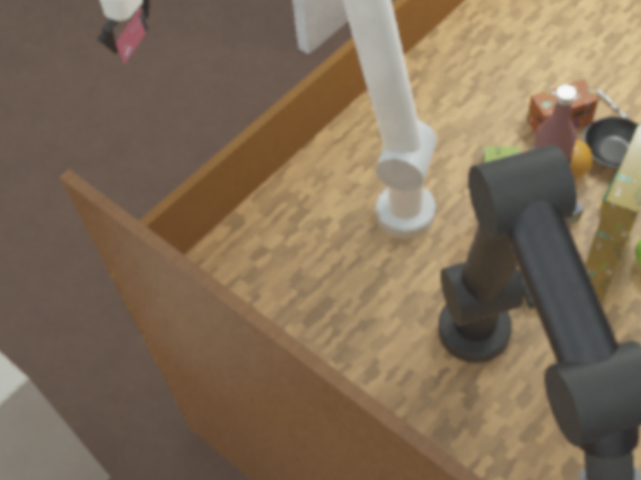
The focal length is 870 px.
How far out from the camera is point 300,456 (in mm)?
1574

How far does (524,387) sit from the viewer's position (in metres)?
1.523

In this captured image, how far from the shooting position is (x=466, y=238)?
5.618ft

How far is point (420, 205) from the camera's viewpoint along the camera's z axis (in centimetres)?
168.8

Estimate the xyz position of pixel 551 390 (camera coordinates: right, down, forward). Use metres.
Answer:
(0.289, 0.188, 1.065)

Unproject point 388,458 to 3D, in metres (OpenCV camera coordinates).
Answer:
(0.096, 0.304, 1.198)

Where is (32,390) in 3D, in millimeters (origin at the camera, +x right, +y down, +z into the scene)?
(-565, 297, 1726)

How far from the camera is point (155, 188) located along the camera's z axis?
8.801 ft

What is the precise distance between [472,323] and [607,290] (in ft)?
0.903

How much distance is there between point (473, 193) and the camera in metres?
1.158

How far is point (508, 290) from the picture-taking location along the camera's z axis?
1420 mm

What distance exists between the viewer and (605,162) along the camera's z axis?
5.871 feet

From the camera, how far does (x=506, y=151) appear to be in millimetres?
1790
